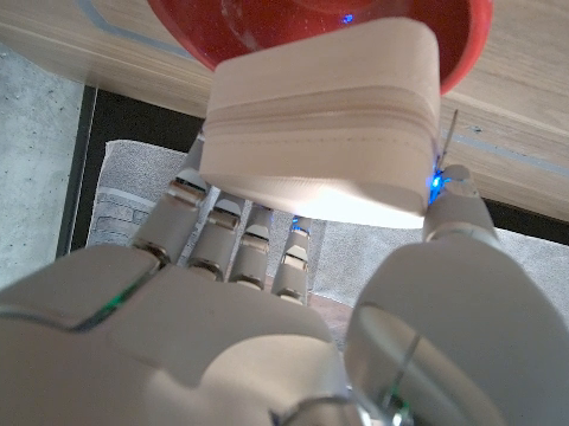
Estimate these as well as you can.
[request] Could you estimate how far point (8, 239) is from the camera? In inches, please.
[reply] 19.9 in
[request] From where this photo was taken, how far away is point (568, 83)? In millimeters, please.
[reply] 188 mm
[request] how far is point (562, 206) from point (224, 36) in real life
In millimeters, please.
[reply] 671 mm
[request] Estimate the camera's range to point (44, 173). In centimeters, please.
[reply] 55.4 cm
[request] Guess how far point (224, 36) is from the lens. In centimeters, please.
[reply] 17.7 cm
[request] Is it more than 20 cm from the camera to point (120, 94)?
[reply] yes
